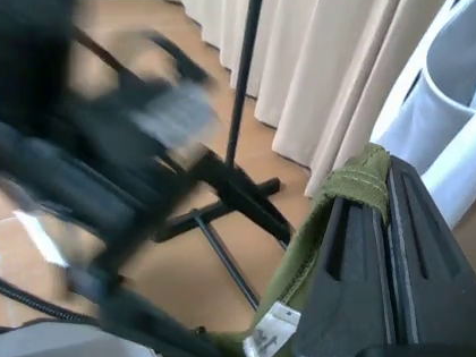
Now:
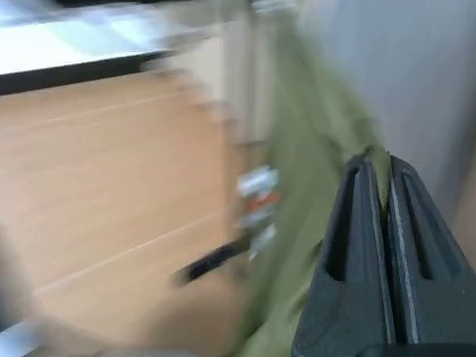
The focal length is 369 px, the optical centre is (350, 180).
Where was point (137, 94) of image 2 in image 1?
[126, 17]
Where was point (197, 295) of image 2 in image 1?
[166, 256]
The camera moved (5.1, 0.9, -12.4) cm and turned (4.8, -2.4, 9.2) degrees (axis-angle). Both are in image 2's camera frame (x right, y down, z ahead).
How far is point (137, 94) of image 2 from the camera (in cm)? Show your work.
Same point in image 1: (126, 17)
Lens distortion: small
With the camera's turn undone = (126, 17) rotated by (-4.8, 2.4, -9.2) degrees = (133, 90)
Shift in x = 133 - 137 = -4 px, too small to triangulate
Depth by eye ~ 161.5 cm
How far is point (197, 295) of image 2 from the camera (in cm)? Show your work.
Same point in image 1: (166, 256)
Lens distortion: small
With the camera's turn undone = (166, 256) rotated by (-4.8, 2.4, -9.2) degrees = (198, 315)
Shift in y = 315 - 295 = 20 px
Pixels from centre = 315 - 180 = 135 px
Depth = (focal length * move down - pixels from centre * move ahead) / shift = (369 * 0.9 - 135 * (-12.4)) / 20 = (332.1 - (-1674)) / 20 = 2006.1 / 20 = 100.3 cm
